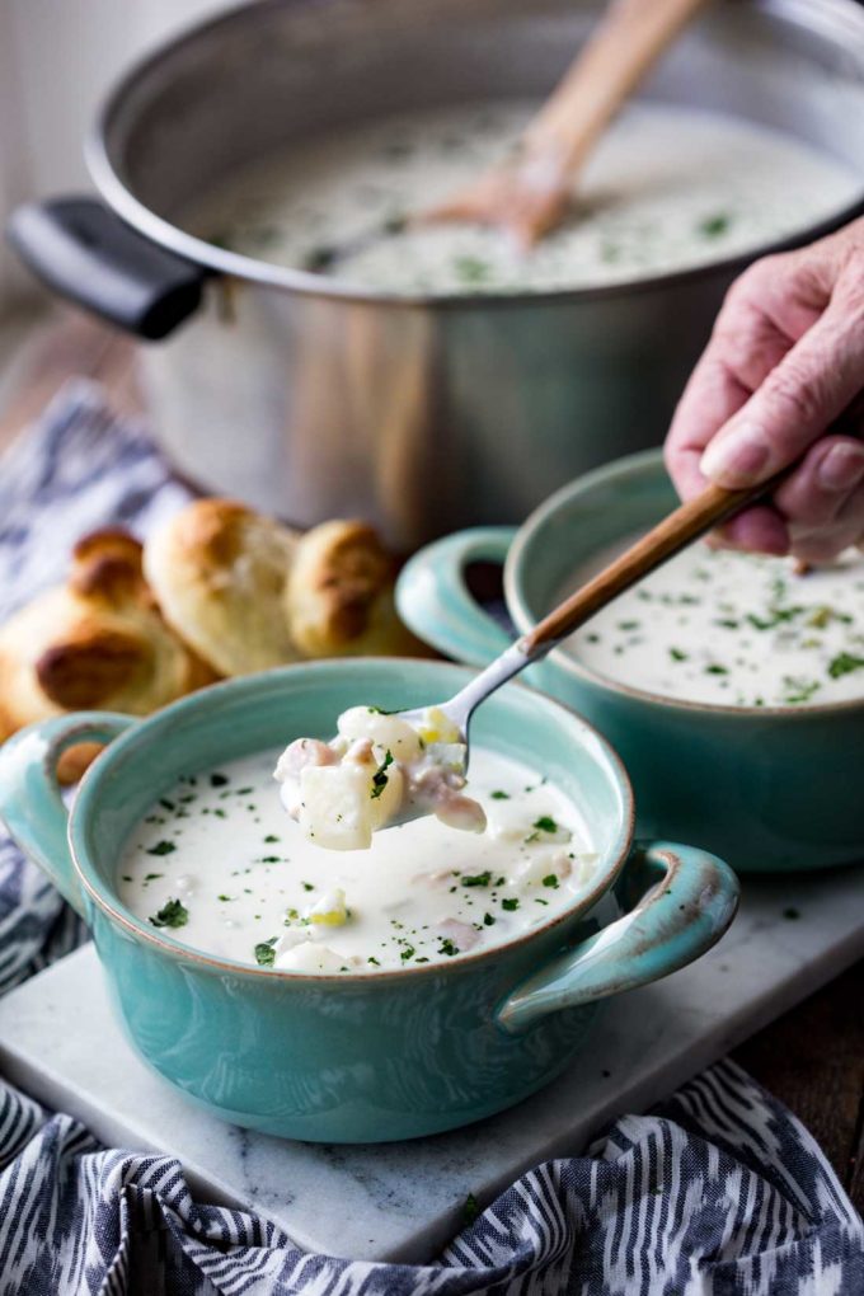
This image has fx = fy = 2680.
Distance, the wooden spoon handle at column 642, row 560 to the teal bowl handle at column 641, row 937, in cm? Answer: 9.9 centimetres
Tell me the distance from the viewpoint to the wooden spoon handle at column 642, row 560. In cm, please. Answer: 60.6 centimetres
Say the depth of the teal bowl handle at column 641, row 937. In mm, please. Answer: 547 millimetres
